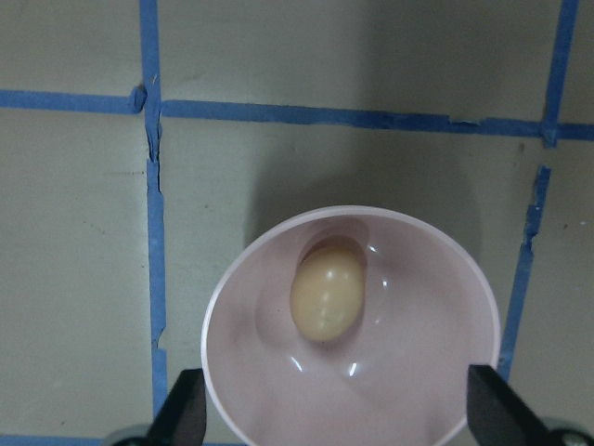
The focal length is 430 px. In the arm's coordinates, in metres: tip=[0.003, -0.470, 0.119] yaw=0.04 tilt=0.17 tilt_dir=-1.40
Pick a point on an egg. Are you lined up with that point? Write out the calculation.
Egg: pixel (329, 282)
Spot straight below the gripper: (317, 283)
Error right in the picture ~ 0.007 m
Error up in the picture ~ 0.000 m
Picture right, in the arm's axes = (cos(yaw), sin(yaw)) = (cos(0.04), sin(0.04)) = (0.999, 0.040)
Picture up, in the arm's axes = (-sin(yaw), cos(yaw)) = (-0.040, 0.999)
Move = error right * picture right + error up * picture up = 0.007 * (0.999, 0.040) + 0.000 * (-0.040, 0.999) = (0.007, 0.000) m
Goal = tip + move = (0.003, -0.470) + (0.007, 0.000) = (0.010, -0.470) m
Distance to move = sqrt(0.007**2 + 0.000**2) = 0.007 m
Lined up (within 0.02 m)? 0.007 < 0.02, so yes
